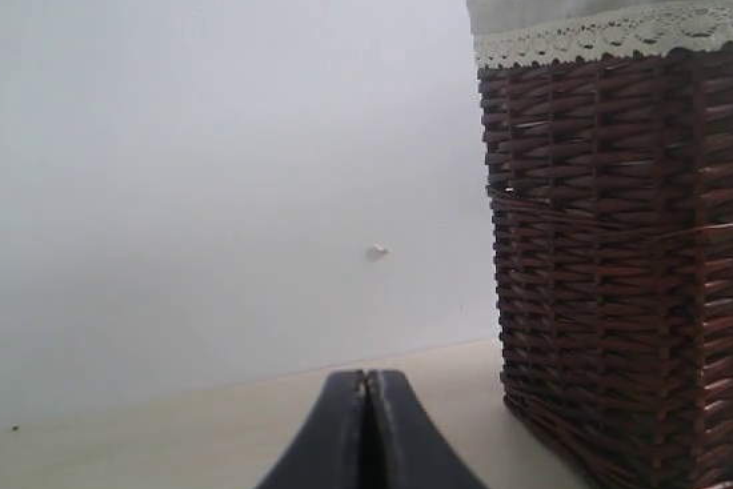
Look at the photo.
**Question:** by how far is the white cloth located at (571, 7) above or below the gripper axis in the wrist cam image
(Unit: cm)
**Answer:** 6.5 cm up

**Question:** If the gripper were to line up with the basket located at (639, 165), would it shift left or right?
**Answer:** right

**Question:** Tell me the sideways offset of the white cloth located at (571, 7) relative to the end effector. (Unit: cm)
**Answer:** 13.0 cm right

